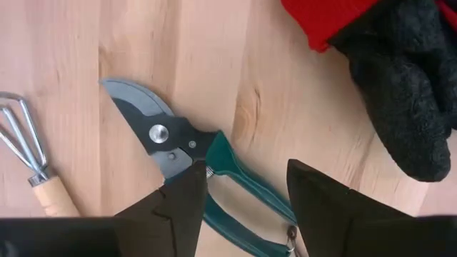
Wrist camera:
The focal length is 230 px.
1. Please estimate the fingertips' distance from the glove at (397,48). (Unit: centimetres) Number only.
8.0
